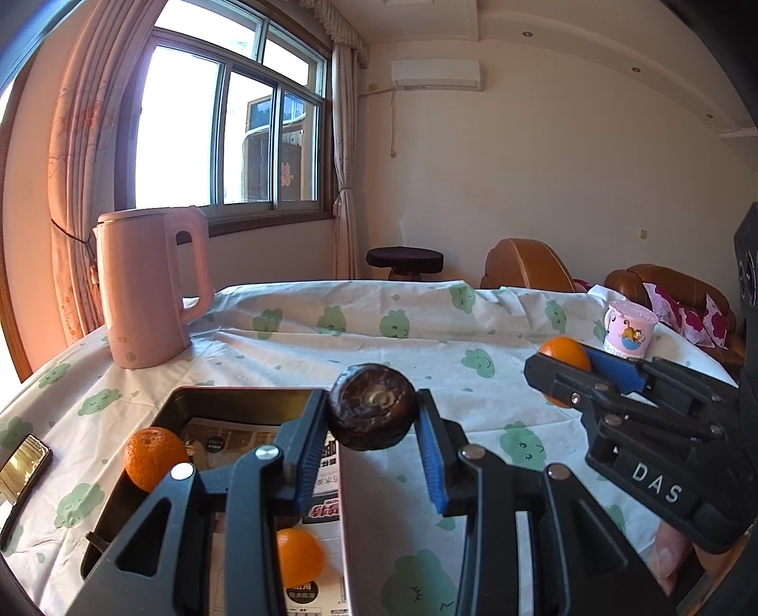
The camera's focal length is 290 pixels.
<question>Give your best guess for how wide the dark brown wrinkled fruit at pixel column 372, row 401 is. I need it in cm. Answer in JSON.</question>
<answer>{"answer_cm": 3.3}</answer>
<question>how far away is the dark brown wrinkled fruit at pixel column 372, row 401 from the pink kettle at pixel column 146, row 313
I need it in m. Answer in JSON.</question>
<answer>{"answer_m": 0.363}</answer>
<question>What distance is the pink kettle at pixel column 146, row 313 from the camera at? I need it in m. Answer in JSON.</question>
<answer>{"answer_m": 0.304}</answer>
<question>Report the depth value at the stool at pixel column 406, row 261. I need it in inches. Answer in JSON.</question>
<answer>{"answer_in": 81.3}</answer>
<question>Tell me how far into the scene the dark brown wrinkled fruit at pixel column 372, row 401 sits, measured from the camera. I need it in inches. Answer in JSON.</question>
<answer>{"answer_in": 4.2}</answer>
